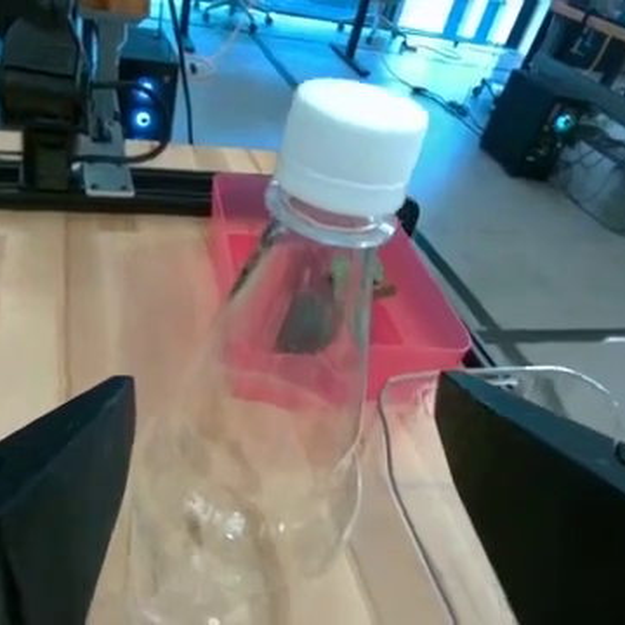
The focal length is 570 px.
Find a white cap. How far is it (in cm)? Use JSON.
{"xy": [355, 132], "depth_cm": 11.3}
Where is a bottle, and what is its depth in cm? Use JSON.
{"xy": [245, 467], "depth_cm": 17.9}
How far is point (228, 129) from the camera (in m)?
3.027
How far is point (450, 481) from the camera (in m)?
0.415
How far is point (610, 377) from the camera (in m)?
1.959
